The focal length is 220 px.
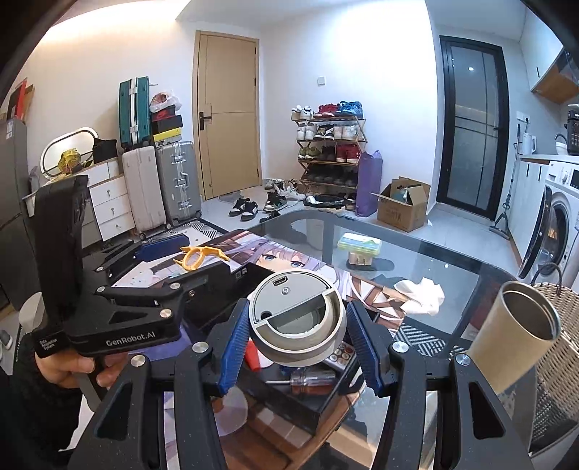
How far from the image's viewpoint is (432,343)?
69.6 cm

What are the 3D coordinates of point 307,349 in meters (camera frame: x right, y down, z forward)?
(0.004, 0.047, 0.099)

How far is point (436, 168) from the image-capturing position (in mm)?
1703

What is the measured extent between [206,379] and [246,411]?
0.541 feet

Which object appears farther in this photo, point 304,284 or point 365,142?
point 365,142

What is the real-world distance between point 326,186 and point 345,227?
62.38 inches

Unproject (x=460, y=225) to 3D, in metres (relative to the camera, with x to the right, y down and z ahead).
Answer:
(1.586, -0.247, 1.770)

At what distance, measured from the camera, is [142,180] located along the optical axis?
1394mm

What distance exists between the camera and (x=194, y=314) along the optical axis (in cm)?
22.2

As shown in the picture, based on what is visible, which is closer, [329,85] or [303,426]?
[303,426]

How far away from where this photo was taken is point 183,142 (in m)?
1.547

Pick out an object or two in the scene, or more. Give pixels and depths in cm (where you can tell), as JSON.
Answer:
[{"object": "bin", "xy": [289, 404], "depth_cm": 13.7}, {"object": "grey round cup lid", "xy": [295, 316], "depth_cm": 11.4}, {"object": "tan metal cup", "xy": [513, 329]}, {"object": "wicker basket", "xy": [557, 368]}]

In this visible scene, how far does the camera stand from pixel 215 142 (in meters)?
2.241

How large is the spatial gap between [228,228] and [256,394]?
5.325ft

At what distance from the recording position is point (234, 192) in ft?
8.728

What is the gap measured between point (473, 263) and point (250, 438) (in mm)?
549

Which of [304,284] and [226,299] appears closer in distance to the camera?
[304,284]

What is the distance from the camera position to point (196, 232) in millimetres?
1613
